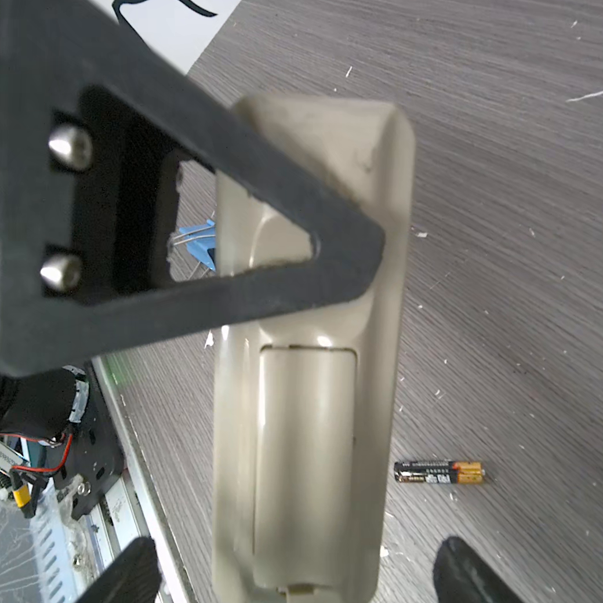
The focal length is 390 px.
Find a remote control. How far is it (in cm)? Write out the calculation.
Pixel: (309, 403)
Endpoints: (210, 348), (397, 366)
Span in pixels = √((397 − 210)² + (366 − 348)²) = 188 px
True span ≈ 4.8 cm
Depth = focal length × true span ÷ span in pixels = 390 × 4.8 ÷ 188 = 10.0 cm
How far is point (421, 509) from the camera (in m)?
0.202
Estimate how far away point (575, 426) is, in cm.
18.1
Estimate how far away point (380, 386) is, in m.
0.100
